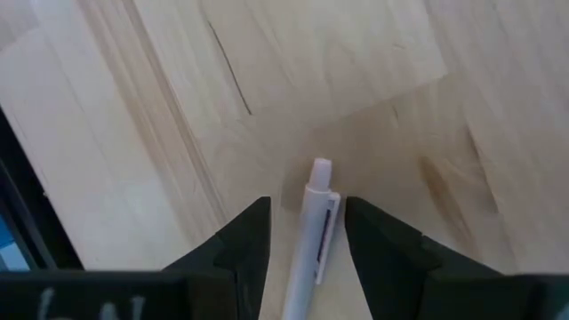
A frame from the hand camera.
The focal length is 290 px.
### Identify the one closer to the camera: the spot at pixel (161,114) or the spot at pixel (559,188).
the spot at pixel (559,188)

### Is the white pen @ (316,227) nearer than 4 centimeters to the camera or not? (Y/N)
N

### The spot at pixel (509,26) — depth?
around 7.6 centimeters

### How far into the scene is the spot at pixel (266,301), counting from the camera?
around 11.2 centimeters

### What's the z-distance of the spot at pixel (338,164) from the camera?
around 9.4 centimeters

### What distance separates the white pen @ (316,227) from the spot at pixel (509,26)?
around 8.0 centimeters

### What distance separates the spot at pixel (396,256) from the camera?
around 6.8 centimeters

